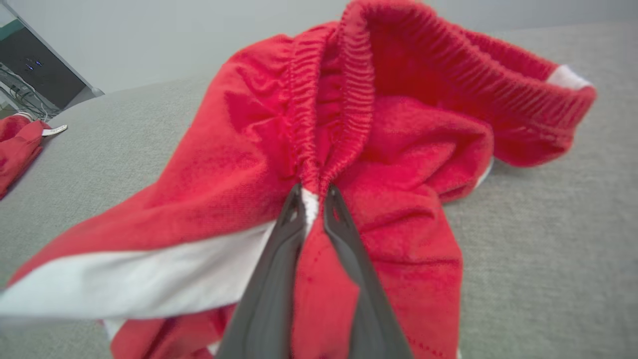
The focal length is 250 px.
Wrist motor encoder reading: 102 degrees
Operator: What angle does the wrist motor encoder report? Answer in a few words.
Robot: 102 degrees
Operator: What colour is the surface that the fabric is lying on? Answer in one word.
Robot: Grey
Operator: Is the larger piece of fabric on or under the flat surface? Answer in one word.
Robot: On
Operator: I'd like the distance from the camera to the spot at (x=129, y=57). (Unit: centimetres)
Robot: around 68.6 cm
Operator: Quick check: how far is the spot at (x=129, y=57) from the garment at pixel (x=398, y=150) (centimetres)?
Robot: around 88.7 cm
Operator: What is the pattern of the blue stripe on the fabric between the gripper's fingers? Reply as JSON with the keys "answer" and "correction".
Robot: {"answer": null, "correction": "The fabric has no blue stripe; it is red with white parts."}
Operator: I'd like to know which is nearer the camera: the spot at (x=109, y=50) or the garment at pixel (x=398, y=150).
Robot: the garment at pixel (x=398, y=150)
